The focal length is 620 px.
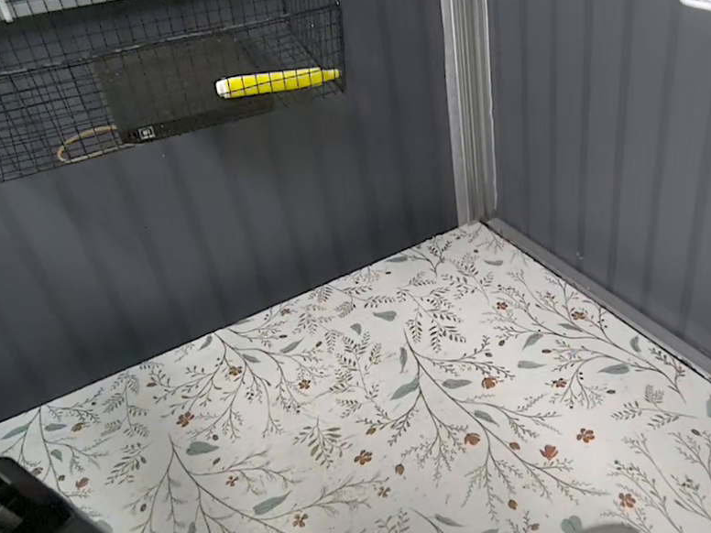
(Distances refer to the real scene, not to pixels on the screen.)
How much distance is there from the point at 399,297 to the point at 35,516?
61.6 centimetres

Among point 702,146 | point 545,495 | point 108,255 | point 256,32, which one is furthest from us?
point 108,255

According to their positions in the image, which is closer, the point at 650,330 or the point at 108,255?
the point at 650,330

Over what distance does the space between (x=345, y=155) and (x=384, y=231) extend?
0.13 meters

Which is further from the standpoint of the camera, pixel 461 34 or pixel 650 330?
pixel 461 34

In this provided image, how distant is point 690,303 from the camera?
629 mm

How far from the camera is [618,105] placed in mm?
642

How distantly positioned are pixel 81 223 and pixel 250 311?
0.23 m

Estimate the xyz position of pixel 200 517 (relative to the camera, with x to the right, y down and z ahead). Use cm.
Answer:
(-13.4, 21.3, 57.6)

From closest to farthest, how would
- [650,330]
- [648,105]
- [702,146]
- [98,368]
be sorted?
[702,146]
[648,105]
[650,330]
[98,368]

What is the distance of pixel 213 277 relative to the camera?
2.760 feet

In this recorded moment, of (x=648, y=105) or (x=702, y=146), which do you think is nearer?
(x=702, y=146)

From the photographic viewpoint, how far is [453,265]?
827 millimetres

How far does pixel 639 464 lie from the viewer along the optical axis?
514mm

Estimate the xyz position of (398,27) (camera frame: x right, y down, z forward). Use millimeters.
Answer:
(61, -285, 806)

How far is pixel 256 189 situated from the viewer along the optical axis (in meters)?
0.81

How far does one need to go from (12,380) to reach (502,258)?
609 millimetres

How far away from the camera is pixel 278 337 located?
30.45 inches

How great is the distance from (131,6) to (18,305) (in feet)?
1.09

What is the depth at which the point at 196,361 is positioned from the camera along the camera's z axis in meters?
0.76

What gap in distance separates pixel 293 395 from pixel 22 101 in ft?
1.22

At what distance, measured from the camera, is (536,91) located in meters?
0.76

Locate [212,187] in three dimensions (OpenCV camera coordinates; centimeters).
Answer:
(-16.5, -8.8, 79.5)
